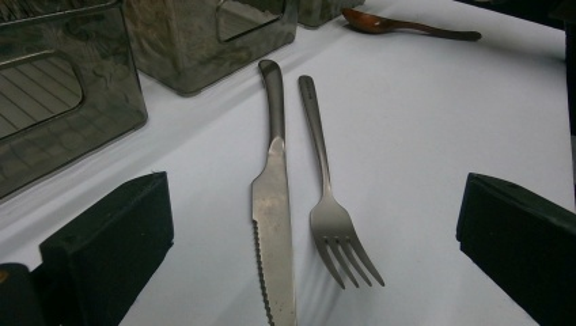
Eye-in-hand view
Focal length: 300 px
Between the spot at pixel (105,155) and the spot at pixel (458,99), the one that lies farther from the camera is the spot at pixel (458,99).
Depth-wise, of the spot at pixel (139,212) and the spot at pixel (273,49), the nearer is the spot at pixel (139,212).
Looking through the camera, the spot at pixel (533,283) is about 7 centimeters away.
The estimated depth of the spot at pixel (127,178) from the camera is 16 centimeters.
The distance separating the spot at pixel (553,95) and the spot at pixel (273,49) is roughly 28 centimeters.
